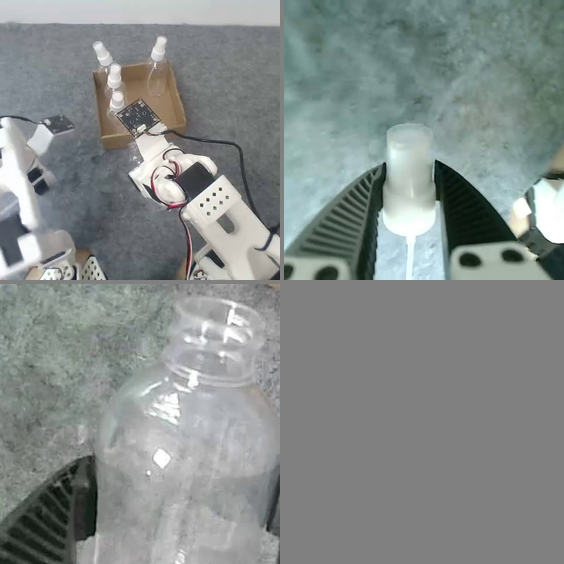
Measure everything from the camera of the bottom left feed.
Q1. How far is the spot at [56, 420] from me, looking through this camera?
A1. around 229 mm

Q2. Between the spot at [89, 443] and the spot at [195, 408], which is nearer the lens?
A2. the spot at [195, 408]

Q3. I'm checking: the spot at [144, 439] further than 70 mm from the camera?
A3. yes

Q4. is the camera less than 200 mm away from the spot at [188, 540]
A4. yes

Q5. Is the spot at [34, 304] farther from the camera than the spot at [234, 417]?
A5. yes

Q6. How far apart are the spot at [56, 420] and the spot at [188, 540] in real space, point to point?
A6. around 110 mm

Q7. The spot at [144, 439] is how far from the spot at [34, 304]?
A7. around 125 mm

